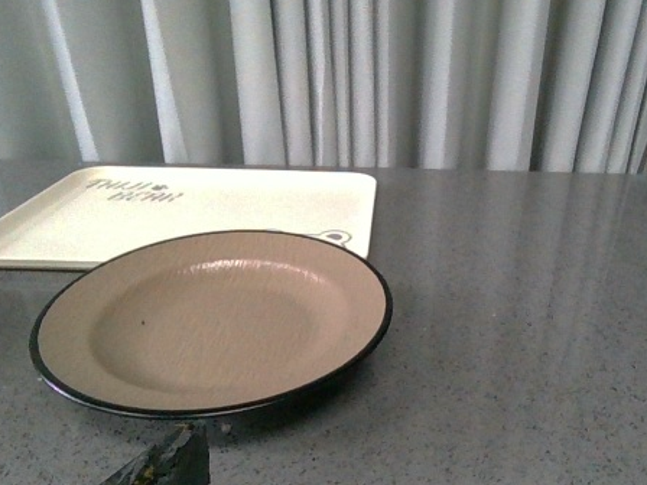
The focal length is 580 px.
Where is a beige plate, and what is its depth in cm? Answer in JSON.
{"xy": [211, 322], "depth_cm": 41.7}
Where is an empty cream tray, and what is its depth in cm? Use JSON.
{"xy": [168, 210], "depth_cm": 64.4}
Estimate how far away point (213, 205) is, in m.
0.655
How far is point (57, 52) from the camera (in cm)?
73.1
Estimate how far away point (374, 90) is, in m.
0.752
